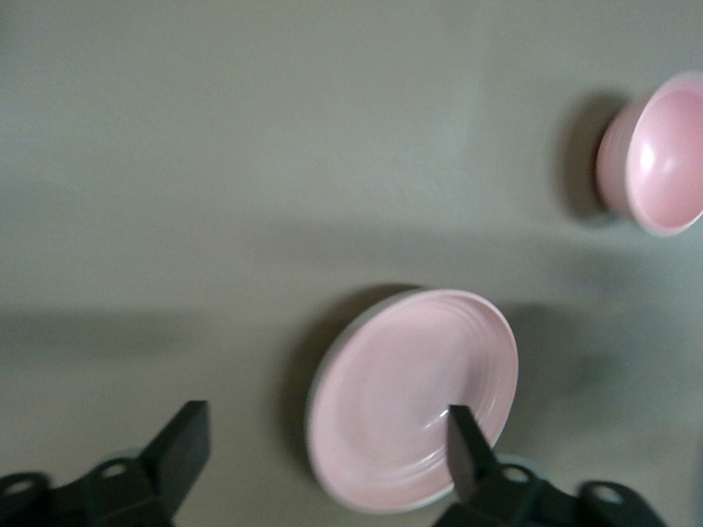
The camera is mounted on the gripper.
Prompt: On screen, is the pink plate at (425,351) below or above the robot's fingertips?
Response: Above.

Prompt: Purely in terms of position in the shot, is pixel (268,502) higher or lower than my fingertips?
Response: Lower.

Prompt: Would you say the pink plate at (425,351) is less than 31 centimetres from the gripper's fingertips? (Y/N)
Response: Y.

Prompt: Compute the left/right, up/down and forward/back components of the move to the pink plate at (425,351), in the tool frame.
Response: Right: 7.0 centimetres, then down: 2.5 centimetres, then forward: 19.4 centimetres.

